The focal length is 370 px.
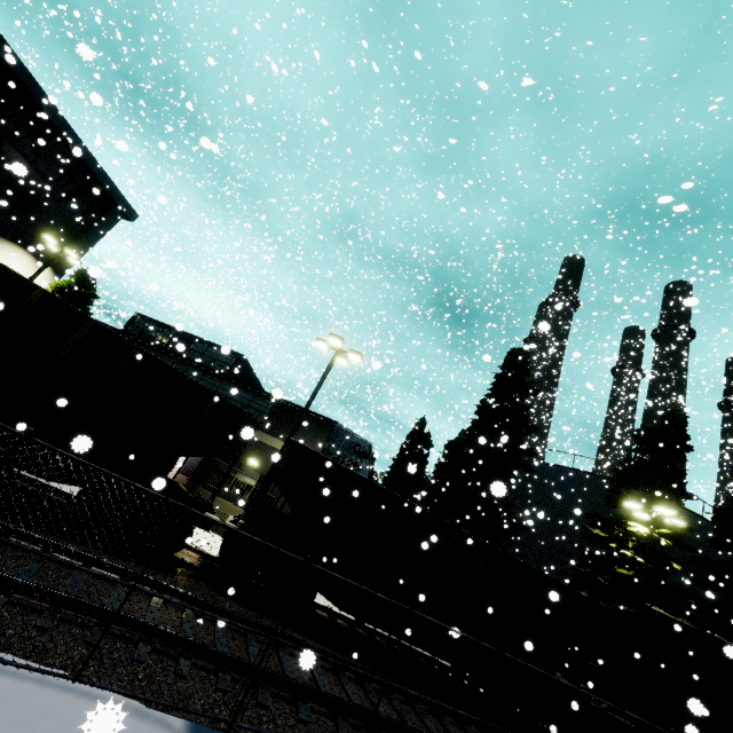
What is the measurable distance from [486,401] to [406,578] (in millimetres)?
17234

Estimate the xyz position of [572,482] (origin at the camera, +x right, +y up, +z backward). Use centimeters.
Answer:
(1449, -819, -2583)

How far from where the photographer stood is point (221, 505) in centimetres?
1923

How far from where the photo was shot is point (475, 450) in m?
24.8

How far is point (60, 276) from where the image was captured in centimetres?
2453

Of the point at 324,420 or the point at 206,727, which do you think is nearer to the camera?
the point at 206,727

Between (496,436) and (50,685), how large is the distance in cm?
2454

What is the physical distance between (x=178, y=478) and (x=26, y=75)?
2331 cm

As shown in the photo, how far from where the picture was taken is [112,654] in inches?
197

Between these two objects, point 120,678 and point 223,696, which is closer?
point 120,678

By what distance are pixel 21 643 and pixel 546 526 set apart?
2767 centimetres

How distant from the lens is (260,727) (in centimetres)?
516

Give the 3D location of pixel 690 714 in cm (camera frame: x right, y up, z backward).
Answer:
(1001, -1075, -1134)

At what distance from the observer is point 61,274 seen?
2455 cm

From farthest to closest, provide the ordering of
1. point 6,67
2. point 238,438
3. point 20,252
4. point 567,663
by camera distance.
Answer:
point 20,252 > point 6,67 > point 567,663 > point 238,438

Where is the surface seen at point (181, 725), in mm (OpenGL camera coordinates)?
(-2358, -4577, -4672)

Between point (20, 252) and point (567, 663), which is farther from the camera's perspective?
point (20, 252)

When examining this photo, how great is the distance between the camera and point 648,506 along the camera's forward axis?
712 inches

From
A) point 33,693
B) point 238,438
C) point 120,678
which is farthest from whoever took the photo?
point 238,438

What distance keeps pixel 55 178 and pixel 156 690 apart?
2931 cm

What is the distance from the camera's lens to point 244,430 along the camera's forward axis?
3383mm

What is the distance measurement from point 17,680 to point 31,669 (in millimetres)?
125

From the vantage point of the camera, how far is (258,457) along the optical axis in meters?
20.3
